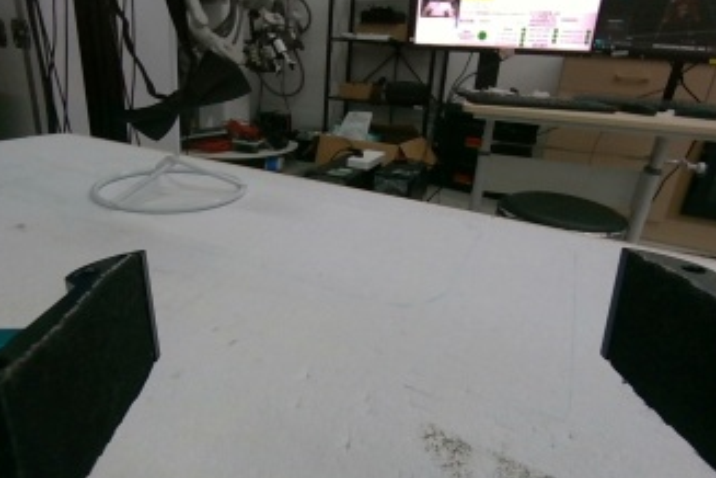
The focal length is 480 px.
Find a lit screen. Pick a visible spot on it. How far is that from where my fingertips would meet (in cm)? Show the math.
Where the fingertips would meet: pixel (365, 277), depth ≈ 11.2 cm
Lit screen: pixel (509, 14), depth ≈ 156.7 cm
Forward = object depth − fingertip depth = 156.7 − 11.2 = 145.5 cm
Right of the fingertips ≈ 59.1 cm
Down from the fingertips ≈ -78.4 cm
Total distance = √(forward² + right² + down²) = √(145.5² + 59.1² + (-78.4)²) = 175.5 cm
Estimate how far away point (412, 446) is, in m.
0.176
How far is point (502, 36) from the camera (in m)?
1.600
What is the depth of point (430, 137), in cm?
292.8
